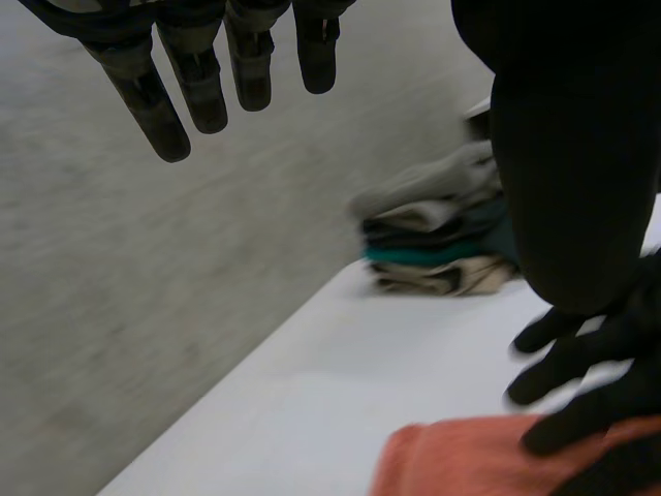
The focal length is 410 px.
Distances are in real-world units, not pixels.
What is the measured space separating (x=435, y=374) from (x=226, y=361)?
1.327ft

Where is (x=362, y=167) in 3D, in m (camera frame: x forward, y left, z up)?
(1.081, -0.081, 0.223)

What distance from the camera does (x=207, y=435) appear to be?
53.4cm

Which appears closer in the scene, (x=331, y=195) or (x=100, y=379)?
(x=100, y=379)

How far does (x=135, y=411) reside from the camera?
586 millimetres

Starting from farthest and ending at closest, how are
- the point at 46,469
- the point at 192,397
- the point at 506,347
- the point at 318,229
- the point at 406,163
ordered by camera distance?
the point at 406,163 > the point at 318,229 > the point at 192,397 > the point at 46,469 > the point at 506,347

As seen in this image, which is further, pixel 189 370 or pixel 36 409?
pixel 189 370

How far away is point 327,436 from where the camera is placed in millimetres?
419

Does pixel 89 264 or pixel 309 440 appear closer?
pixel 309 440

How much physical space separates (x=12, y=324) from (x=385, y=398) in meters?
0.466

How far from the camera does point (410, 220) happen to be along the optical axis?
22.09 inches

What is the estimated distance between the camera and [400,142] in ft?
4.078

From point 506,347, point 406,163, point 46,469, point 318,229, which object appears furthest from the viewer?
point 406,163

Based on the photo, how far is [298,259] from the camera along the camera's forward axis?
2.837 ft

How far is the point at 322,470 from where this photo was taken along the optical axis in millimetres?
377

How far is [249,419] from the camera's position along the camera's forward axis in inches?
20.66

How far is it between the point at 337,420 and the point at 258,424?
120 millimetres

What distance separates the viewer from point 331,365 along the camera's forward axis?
0.552 m

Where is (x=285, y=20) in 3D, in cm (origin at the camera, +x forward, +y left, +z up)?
(96.0, 11.0, 55.2)

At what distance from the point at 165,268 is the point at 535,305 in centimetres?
53.8

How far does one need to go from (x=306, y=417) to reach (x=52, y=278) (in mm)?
386

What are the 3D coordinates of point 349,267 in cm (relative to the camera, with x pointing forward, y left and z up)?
(93.4, -4.1, -3.6)

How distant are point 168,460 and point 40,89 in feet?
1.776
